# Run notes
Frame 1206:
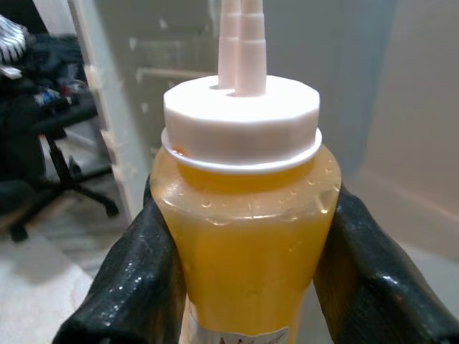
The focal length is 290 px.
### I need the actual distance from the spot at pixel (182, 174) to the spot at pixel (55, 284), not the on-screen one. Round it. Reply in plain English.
approx 105 cm

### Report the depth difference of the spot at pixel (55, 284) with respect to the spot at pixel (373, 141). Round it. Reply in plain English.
Roughly 69 cm farther from the camera.

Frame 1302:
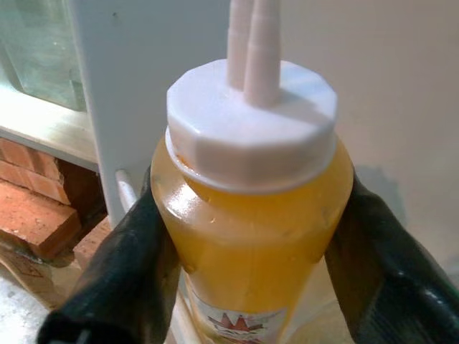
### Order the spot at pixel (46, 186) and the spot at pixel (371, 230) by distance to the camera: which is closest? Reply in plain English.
I'd say the spot at pixel (371, 230).

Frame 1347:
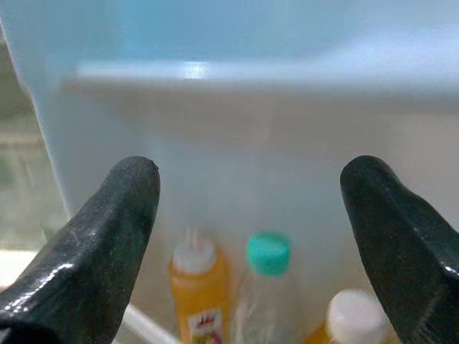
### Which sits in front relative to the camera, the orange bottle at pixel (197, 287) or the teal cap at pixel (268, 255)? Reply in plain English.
The teal cap is nearer.

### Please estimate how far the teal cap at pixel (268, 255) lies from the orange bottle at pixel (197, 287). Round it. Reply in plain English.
About 9 cm, straight-line.

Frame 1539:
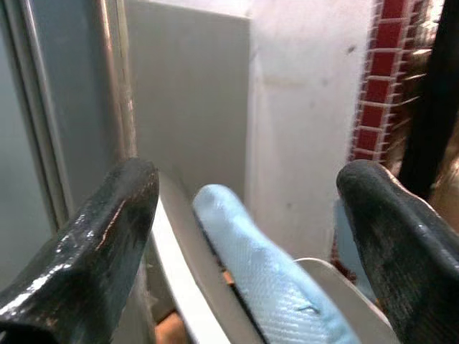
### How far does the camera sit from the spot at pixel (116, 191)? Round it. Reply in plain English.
About 7 cm from the camera.

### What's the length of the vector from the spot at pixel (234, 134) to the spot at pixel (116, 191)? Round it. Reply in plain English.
Around 77 cm, point to point.

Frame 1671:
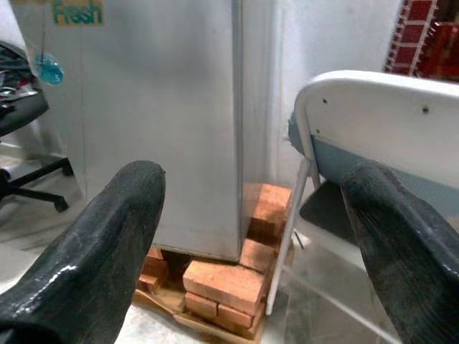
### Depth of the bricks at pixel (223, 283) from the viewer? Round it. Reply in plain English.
Around 75 cm.

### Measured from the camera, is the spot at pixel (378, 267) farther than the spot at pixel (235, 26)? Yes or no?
no

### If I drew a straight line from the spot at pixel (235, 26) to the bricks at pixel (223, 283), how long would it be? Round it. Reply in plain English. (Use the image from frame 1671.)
Approximately 60 cm.

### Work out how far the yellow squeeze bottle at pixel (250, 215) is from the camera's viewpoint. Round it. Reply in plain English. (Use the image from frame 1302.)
The camera is 6 cm from the yellow squeeze bottle at pixel (250, 215).

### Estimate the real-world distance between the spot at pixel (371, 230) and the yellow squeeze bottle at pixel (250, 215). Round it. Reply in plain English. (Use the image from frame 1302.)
It comes to 3 cm.

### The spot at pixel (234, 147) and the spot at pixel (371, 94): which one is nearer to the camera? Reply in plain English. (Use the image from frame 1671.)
The spot at pixel (371, 94) is closer to the camera.

